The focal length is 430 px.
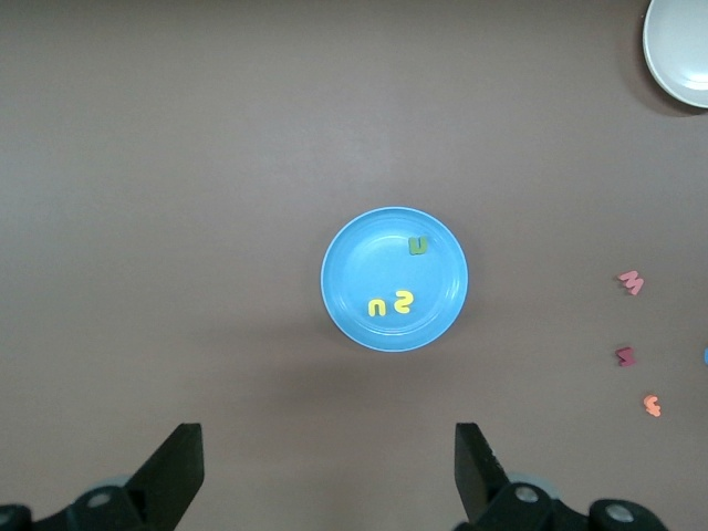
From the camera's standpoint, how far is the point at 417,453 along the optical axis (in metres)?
0.63

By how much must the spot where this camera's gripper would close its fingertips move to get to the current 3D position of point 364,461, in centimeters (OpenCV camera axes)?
(2.1, 22.0, 46.6)

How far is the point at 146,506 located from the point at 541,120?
2.032 feet

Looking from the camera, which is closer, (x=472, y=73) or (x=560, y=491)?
(x=472, y=73)

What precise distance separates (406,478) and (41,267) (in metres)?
0.60

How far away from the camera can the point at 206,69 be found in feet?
1.86

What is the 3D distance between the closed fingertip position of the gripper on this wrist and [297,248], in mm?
446

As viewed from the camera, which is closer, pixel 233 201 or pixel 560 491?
pixel 233 201

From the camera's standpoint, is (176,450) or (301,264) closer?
(176,450)

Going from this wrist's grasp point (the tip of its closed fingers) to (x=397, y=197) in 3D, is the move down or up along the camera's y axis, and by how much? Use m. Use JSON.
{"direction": "up", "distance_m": 0.162}

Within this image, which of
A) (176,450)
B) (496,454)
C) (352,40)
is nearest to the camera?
(176,450)

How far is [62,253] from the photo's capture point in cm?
59.0

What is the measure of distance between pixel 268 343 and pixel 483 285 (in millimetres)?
316

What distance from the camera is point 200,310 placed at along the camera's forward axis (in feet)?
1.97

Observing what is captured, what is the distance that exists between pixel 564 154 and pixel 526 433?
40.4 cm

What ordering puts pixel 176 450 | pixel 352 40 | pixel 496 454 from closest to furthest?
pixel 176 450 → pixel 352 40 → pixel 496 454

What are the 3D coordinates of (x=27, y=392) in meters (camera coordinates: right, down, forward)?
(-0.475, 0.175, 0.611)

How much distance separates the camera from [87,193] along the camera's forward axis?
58.1 centimetres

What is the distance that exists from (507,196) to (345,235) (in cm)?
23.0

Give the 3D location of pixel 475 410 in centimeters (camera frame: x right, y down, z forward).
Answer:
(17.2, 20.5, 62.4)

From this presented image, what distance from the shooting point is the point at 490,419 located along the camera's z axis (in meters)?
0.63

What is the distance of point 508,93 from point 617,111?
154 millimetres

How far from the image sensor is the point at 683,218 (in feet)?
1.96

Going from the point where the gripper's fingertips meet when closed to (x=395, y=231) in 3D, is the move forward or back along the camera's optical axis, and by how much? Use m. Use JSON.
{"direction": "forward", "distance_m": 0.422}

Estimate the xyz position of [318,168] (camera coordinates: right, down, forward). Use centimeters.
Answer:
(-5.4, -13.8, 58.2)

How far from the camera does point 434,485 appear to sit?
2.086 ft

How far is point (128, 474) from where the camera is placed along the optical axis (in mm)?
626
